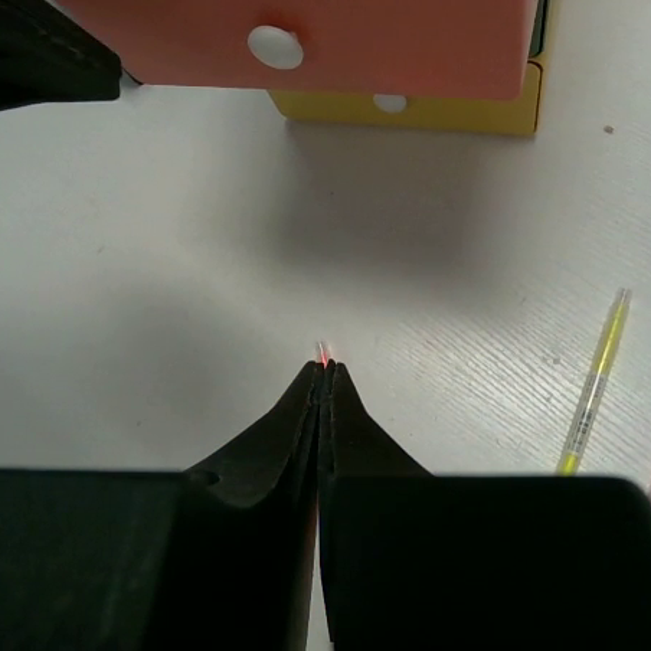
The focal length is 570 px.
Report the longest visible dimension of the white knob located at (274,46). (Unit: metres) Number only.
0.022
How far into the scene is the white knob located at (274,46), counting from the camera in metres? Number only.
0.213
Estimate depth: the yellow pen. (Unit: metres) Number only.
0.322
